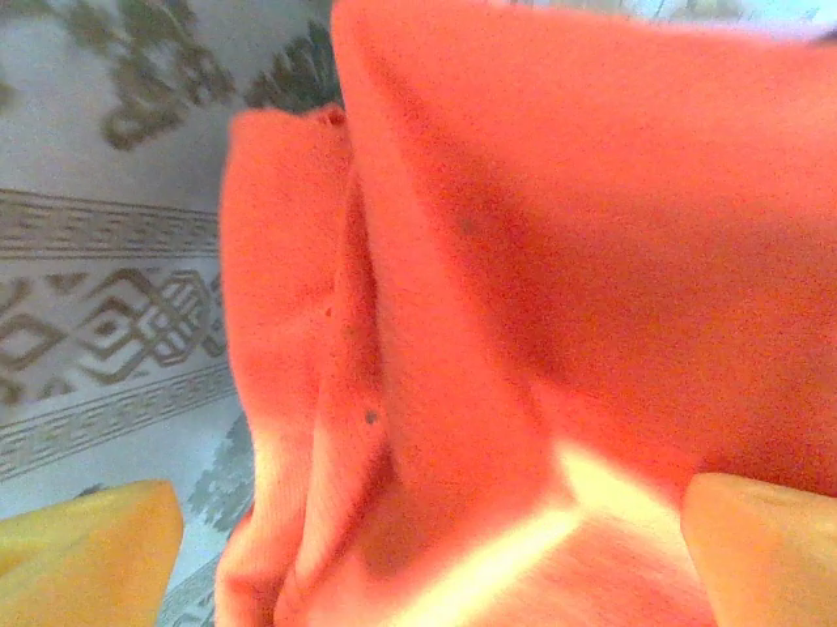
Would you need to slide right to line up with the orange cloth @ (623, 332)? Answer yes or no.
yes
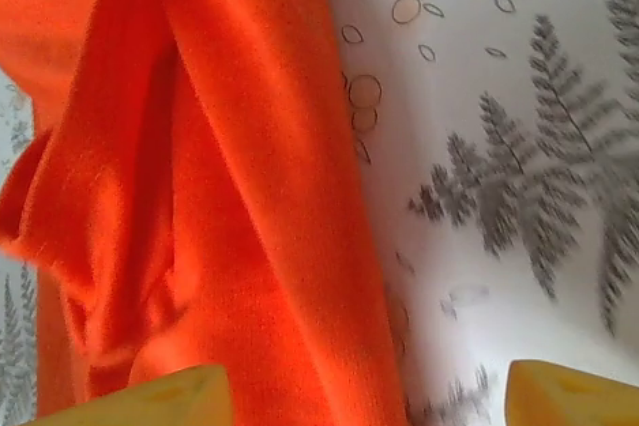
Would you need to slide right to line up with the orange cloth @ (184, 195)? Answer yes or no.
no
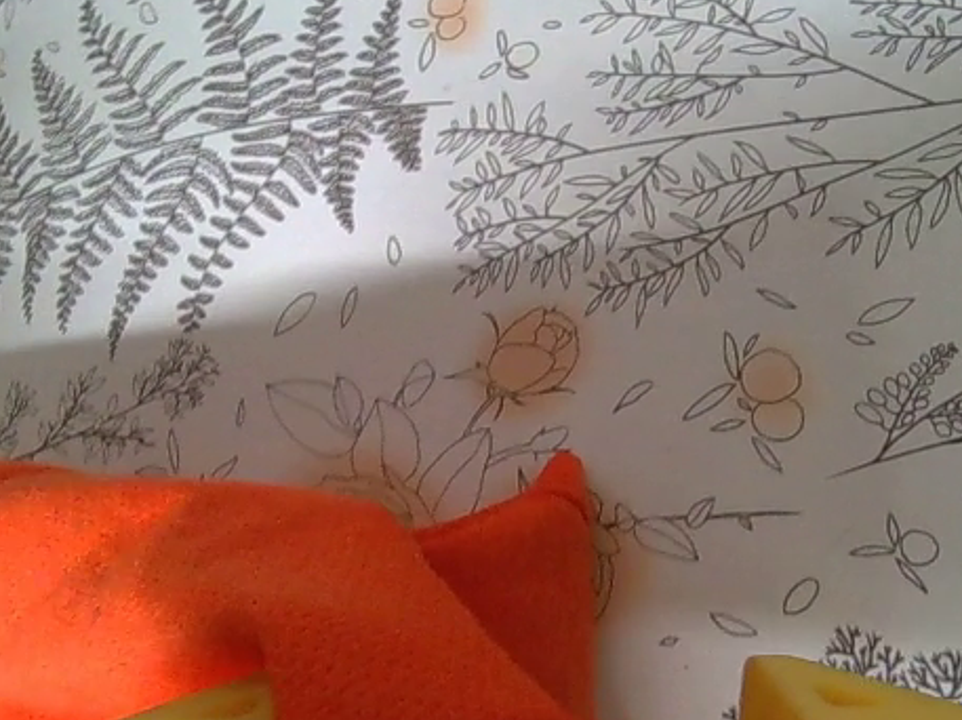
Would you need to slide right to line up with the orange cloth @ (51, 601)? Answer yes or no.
no
